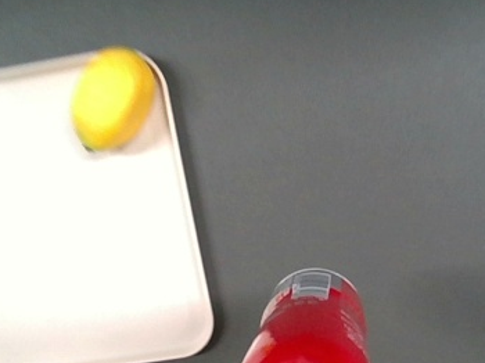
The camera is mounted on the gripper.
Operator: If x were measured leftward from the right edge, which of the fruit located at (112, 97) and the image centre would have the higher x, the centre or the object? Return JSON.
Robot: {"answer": "the object"}
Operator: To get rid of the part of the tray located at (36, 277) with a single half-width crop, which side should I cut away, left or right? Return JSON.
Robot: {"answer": "left"}
